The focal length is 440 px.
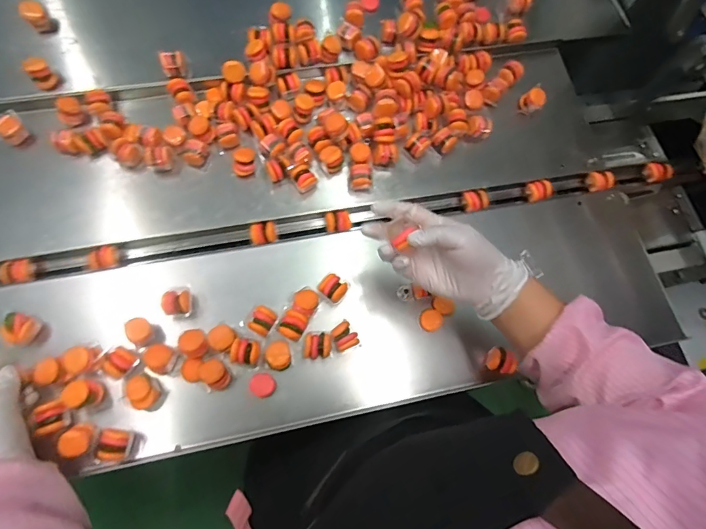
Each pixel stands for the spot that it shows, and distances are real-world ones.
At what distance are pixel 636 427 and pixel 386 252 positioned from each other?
26.0cm

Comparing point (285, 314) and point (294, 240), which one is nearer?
point (285, 314)

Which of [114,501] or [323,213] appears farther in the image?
[114,501]

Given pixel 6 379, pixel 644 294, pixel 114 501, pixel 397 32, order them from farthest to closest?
pixel 114 501
pixel 644 294
pixel 397 32
pixel 6 379

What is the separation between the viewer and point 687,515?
0.214 meters

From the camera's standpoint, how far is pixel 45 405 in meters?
0.462

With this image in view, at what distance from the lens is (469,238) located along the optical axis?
0.423m

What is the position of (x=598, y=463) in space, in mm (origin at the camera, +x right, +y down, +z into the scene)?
(139, 113, 247)

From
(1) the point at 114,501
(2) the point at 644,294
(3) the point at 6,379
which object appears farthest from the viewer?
(1) the point at 114,501

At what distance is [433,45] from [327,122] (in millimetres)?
234

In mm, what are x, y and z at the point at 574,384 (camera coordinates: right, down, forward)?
(210, 114, 412)

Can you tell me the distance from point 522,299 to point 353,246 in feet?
0.753

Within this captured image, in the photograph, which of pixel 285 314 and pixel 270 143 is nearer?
pixel 285 314

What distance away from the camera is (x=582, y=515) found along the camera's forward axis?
225mm

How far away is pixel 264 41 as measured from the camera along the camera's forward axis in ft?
2.069

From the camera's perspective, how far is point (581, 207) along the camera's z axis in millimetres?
846

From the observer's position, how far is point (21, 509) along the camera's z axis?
1.211 feet

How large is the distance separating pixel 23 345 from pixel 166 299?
0.538ft

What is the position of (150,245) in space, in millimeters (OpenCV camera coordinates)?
(-272, -26, 588)

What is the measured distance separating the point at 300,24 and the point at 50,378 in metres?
0.572

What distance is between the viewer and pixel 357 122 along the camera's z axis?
2.059ft

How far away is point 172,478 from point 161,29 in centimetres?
125.2

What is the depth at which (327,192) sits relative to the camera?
89.4 centimetres
